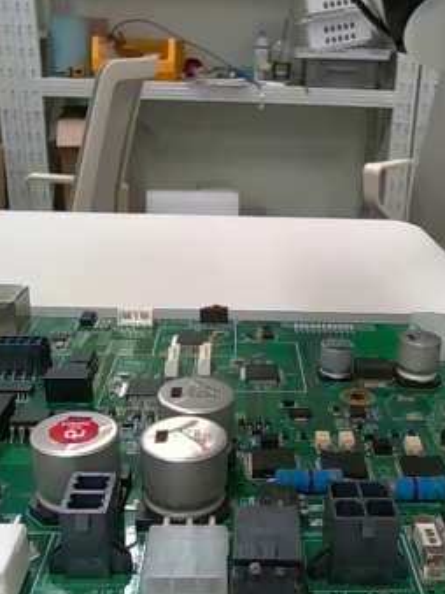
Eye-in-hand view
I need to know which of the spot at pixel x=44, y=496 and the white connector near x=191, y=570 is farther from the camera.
the spot at pixel x=44, y=496

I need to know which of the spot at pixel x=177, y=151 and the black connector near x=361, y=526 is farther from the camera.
the spot at pixel x=177, y=151

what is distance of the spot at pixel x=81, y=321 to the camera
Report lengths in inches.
~9.5in

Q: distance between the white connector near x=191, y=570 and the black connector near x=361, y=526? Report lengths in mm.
~30mm

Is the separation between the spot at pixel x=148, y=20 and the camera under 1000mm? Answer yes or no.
no

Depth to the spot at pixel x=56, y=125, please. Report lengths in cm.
~282.2cm

